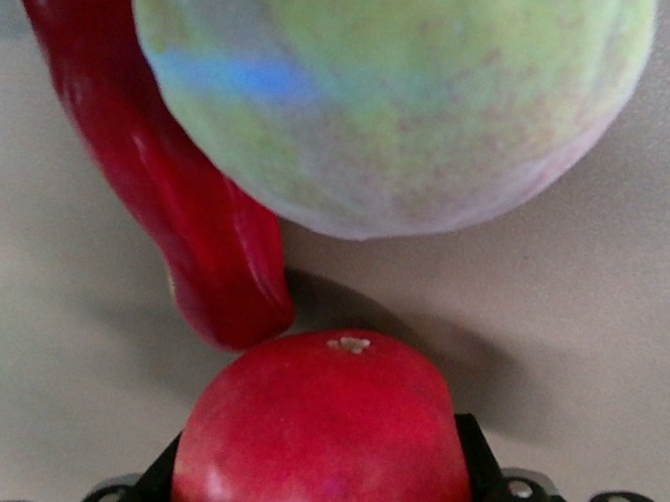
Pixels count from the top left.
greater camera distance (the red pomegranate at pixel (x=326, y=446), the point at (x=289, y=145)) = The red pomegranate at pixel (x=326, y=446).
